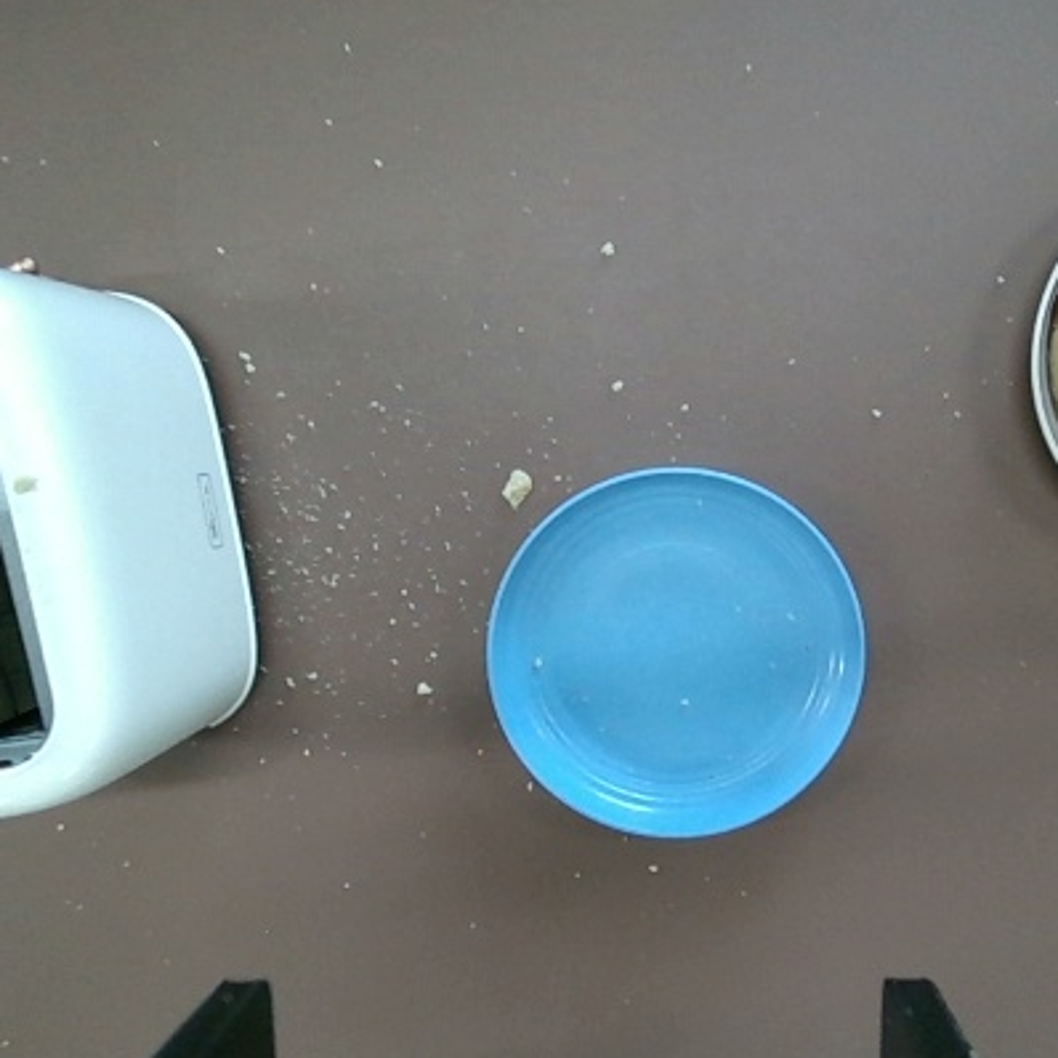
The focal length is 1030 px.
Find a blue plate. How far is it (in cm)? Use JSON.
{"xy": [676, 620], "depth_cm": 55.5}
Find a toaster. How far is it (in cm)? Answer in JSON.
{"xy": [33, 421], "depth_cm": 38.8}
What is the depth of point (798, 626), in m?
0.55
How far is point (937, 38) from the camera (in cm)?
51.2
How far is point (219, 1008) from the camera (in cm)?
13.8
